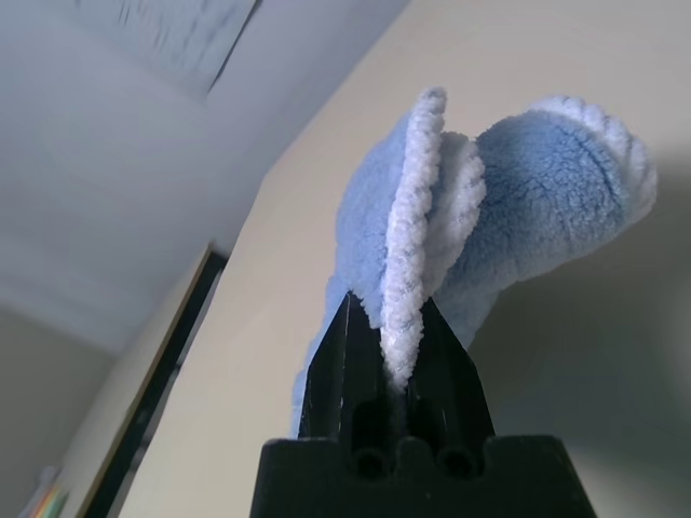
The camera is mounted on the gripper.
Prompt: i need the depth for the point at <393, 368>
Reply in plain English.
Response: Approximately 8.8 cm.

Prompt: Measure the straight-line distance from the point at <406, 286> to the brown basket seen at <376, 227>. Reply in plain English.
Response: I don't see the brown basket anywhere in the frame.

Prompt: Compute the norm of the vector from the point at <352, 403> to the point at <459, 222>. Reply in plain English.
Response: My estimate is 4.7 cm.

